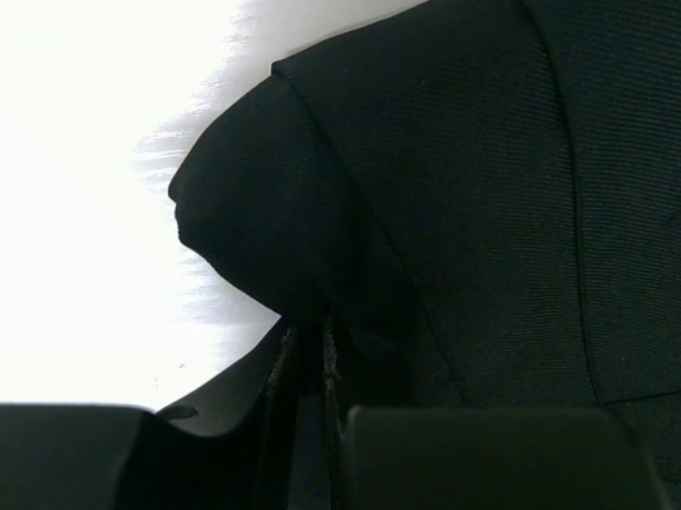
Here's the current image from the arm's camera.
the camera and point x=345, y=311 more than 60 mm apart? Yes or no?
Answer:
Yes
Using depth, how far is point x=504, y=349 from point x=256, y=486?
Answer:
99 mm
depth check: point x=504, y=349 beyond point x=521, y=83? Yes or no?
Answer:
Yes
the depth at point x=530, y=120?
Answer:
115 mm
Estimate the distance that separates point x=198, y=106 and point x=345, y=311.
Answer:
64 mm
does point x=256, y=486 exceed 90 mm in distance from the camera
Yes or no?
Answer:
No
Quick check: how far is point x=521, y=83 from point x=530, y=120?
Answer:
9 mm
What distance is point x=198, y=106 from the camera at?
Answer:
119 mm
